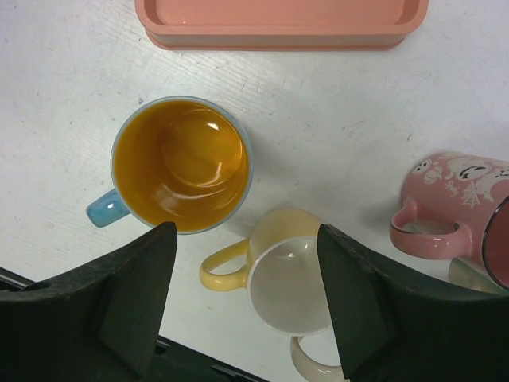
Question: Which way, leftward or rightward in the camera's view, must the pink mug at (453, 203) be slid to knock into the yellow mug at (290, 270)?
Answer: leftward

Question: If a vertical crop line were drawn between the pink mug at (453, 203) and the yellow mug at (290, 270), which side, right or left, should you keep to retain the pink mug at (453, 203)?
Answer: right

